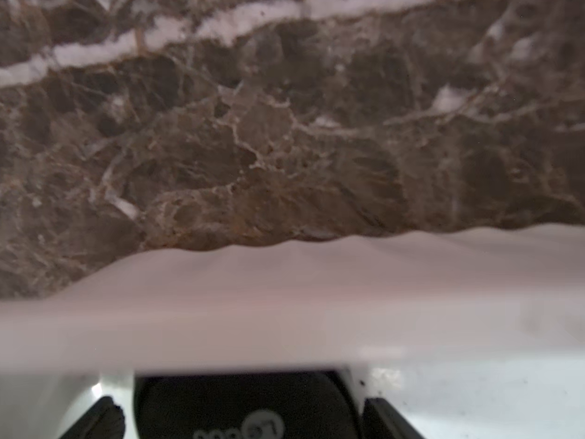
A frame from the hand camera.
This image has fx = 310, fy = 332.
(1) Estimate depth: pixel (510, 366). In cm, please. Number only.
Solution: 10.2
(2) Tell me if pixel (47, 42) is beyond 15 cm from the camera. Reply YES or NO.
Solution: NO
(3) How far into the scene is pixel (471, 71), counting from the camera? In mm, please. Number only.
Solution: 88
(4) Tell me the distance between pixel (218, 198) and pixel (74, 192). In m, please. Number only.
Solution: 0.043
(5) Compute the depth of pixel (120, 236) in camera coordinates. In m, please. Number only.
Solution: 0.087
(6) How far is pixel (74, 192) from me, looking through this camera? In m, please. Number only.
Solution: 0.084
